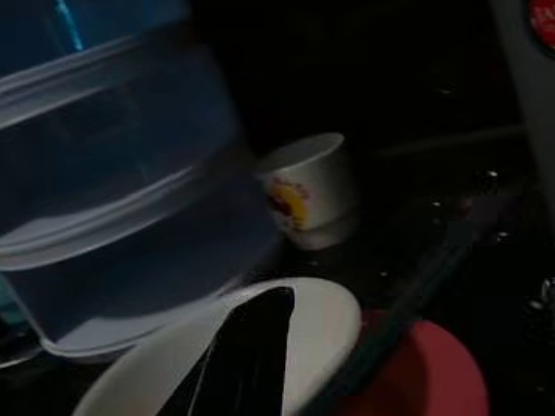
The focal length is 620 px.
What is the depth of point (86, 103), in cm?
48.6
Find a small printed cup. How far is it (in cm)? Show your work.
Location: (304, 175)
Opposite edges: (271, 207), (353, 180)
Span in the image = √((353 - 271)² + (207 - 180)²) = 86 px
True span ≈ 7.4 cm
Distance from the camera = focal length · true span / span in the image = 620 · 7.4 / 86 = 53.3 cm
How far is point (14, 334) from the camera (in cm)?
59.1
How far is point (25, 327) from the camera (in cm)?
59.5
